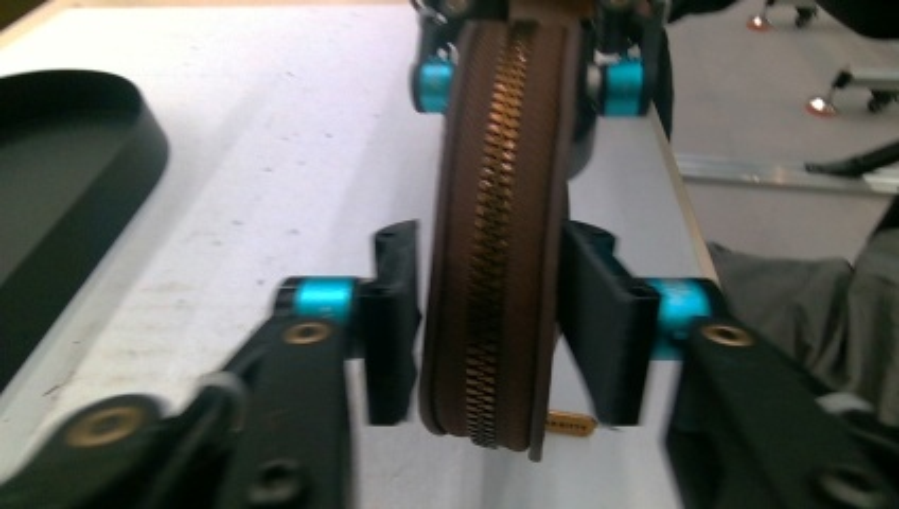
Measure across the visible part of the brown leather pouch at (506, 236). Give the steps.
True size ≈ 2.5 cm
Endpoints: (434, 230), (559, 242)
Size in pixels = √((559 - 434)² + (242 - 230)²) = 126 px
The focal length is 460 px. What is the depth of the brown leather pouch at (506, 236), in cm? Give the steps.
Distance = focal length × true size / size in pixels = 460 × 2.5 / 126 = 9.1 cm
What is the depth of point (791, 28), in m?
1.600
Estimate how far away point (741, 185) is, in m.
1.100
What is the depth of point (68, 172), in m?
0.268
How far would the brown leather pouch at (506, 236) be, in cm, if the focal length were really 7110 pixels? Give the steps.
Distance = focal length × true size / size in pixels = 7110 × 2.5 / 126 = 141.1 cm
